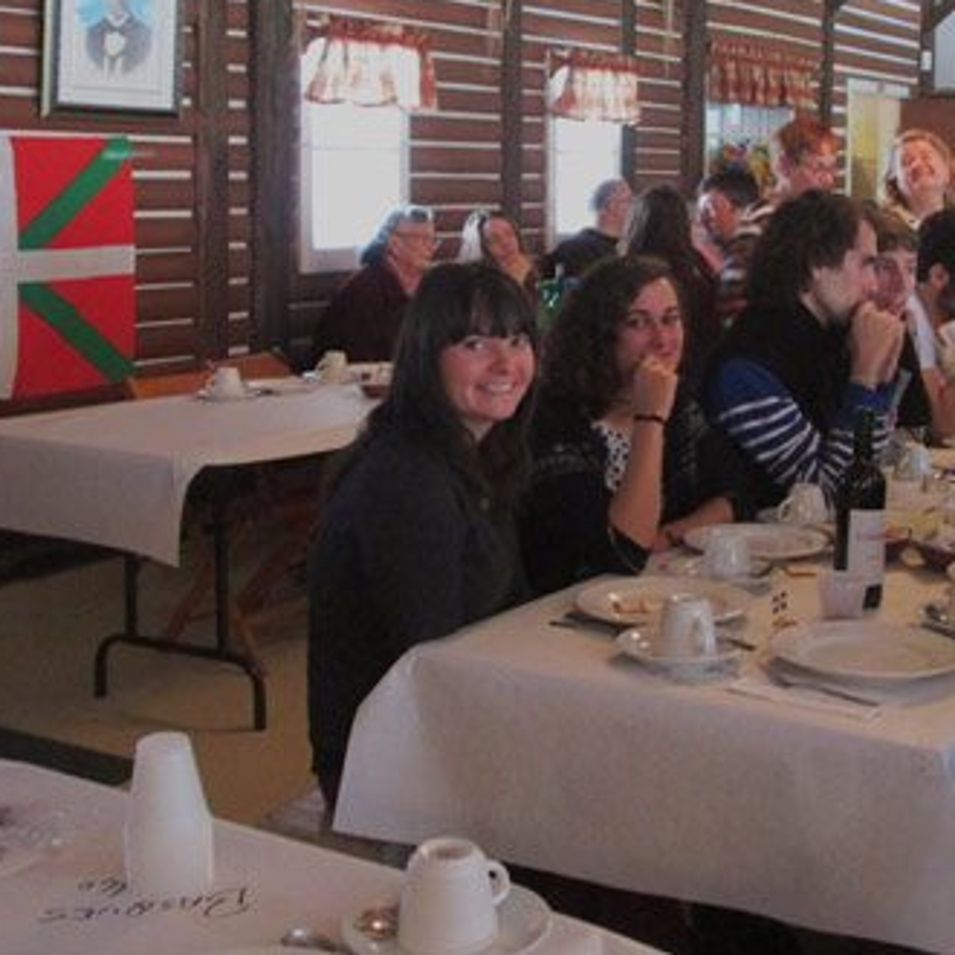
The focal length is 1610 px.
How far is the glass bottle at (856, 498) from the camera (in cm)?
266.8
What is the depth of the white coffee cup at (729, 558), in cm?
283.5
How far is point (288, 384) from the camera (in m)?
5.48
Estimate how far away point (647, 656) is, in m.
2.31
